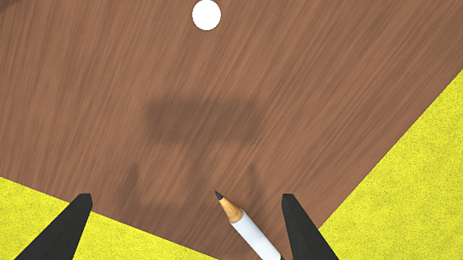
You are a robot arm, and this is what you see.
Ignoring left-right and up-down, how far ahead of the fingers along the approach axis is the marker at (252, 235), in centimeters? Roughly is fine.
about 10 cm
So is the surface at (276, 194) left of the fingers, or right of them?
right
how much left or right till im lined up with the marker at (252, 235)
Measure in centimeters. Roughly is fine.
5 cm right
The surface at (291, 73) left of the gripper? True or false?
false
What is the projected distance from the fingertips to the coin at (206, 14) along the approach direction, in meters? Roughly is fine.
about 0.12 m
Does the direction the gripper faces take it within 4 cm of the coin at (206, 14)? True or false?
false
